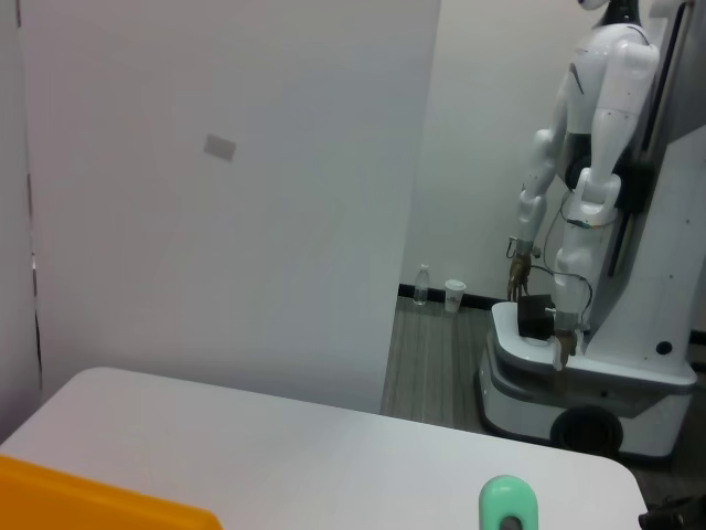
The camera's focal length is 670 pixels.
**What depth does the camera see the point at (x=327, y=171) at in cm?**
69.7

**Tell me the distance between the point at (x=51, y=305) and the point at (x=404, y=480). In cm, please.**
43.9

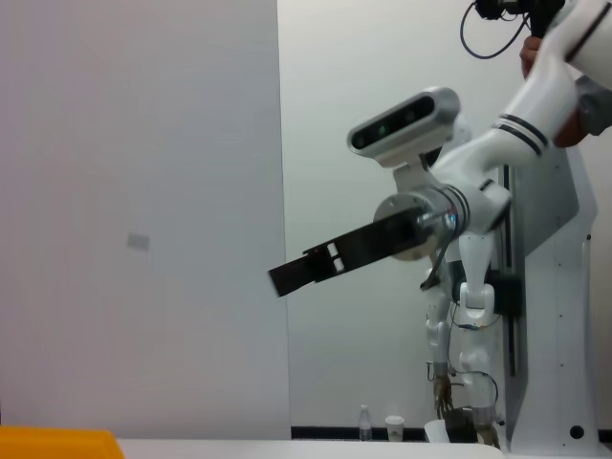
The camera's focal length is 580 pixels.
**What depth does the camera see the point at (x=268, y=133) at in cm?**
80.7

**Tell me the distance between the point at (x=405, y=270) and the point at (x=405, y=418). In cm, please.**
72.3

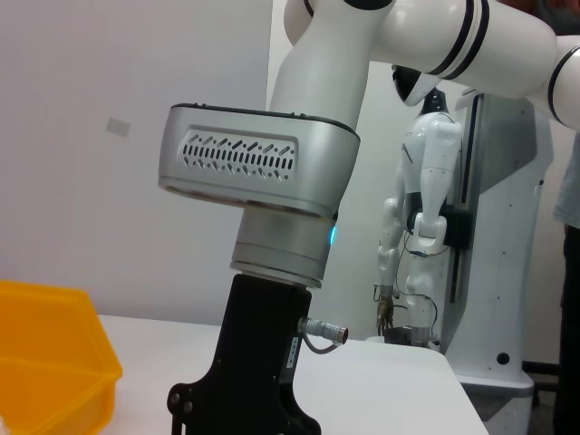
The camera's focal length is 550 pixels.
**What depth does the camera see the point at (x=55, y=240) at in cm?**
79.5

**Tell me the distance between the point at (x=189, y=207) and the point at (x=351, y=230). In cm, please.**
209.9

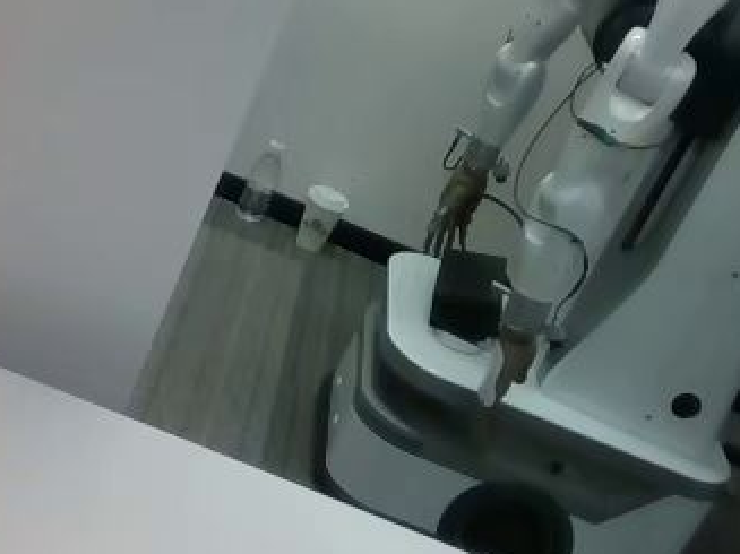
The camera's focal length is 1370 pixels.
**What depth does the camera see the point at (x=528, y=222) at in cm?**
179.1

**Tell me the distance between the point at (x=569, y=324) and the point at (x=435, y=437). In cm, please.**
26.7

